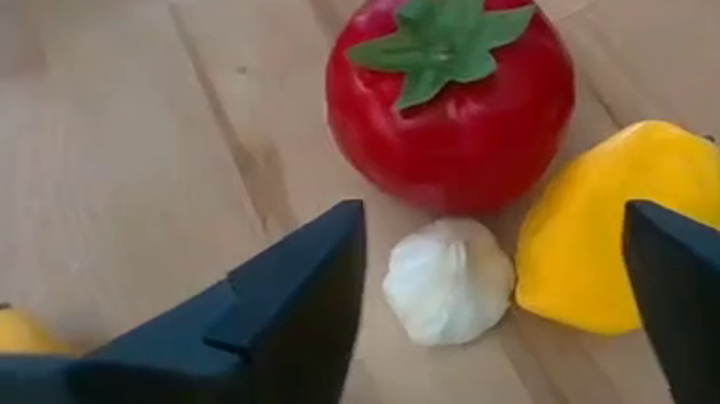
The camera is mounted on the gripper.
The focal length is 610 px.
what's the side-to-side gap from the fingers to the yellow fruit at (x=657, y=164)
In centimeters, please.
From here, 4.4 cm to the right.

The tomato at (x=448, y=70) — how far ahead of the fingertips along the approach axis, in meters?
Still 0.044 m.

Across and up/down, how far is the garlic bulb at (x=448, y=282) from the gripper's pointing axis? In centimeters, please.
Shift 0.9 cm to the left and 3.8 cm down.

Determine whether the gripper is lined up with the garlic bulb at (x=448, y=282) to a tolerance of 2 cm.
no

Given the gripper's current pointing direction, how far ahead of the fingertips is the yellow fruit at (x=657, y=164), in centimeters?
About 4.6 cm along the axis.

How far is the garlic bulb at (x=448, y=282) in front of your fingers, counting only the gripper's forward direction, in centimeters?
Around 4.3 cm forward.

